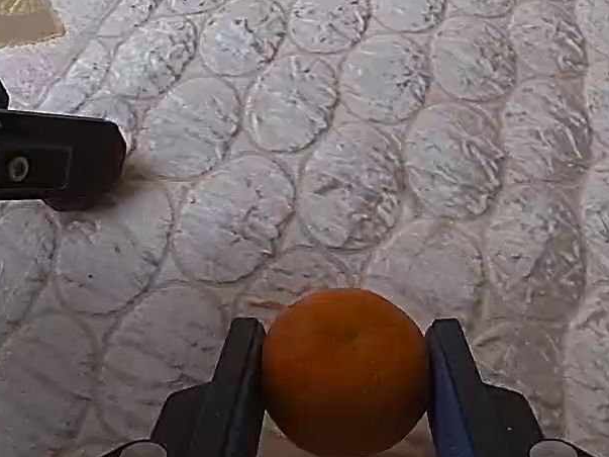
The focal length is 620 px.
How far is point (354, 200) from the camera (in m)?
0.178
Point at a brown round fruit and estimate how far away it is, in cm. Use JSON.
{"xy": [341, 359], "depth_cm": 10.2}
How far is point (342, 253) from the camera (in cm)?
16.9
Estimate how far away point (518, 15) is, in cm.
23.2
